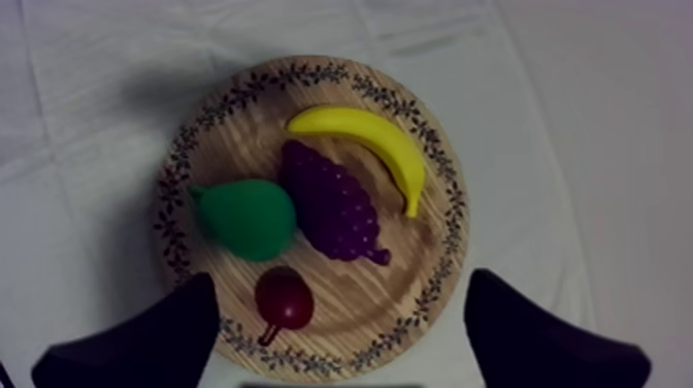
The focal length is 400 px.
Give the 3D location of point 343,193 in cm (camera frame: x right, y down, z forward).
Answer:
(-1.0, -0.2, 28.1)

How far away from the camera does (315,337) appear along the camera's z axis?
308 millimetres

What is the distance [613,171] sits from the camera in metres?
0.428

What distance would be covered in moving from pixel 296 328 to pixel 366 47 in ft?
0.829

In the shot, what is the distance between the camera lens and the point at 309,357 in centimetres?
30.5

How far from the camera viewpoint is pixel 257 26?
0.320 meters

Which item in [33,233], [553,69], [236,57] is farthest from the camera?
[553,69]

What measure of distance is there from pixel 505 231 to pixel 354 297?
0.179 meters

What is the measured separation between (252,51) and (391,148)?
143 millimetres

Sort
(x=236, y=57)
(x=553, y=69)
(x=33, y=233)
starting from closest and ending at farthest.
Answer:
(x=33, y=233) < (x=236, y=57) < (x=553, y=69)

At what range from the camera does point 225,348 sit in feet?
0.907

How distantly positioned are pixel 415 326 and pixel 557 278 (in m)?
0.191

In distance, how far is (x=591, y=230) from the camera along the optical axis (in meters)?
0.428

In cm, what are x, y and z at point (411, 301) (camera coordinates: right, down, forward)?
(4.7, 9.2, 33.9)

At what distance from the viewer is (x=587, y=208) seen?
0.427 metres

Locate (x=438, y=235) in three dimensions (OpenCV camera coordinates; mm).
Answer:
(71, 35, 349)

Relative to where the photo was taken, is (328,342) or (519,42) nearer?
(328,342)

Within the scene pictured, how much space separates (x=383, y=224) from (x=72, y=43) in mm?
315

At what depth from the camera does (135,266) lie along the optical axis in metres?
0.262

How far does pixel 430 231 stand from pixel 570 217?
20.1 centimetres

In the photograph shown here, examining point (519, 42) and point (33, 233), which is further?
point (519, 42)

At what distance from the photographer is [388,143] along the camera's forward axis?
320 millimetres

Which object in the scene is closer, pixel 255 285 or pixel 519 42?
pixel 255 285
